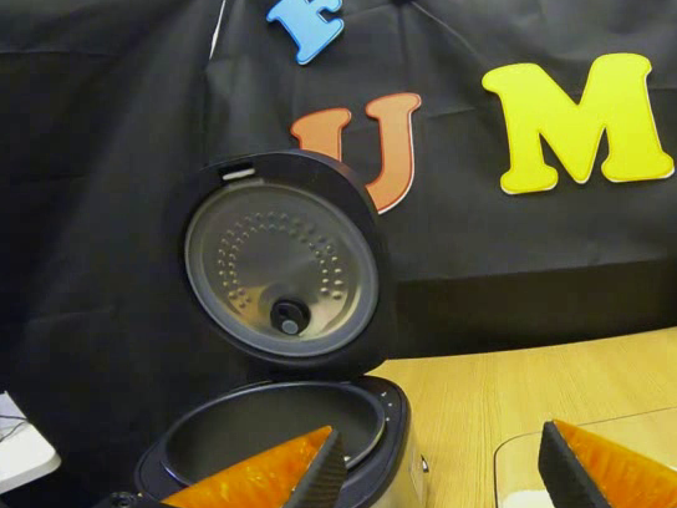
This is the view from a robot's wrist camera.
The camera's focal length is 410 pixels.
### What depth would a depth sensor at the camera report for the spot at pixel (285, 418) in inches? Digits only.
14.5

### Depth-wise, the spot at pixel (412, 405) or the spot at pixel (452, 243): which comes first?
spot at pixel (412, 405)

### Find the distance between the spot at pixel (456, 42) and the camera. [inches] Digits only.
27.1

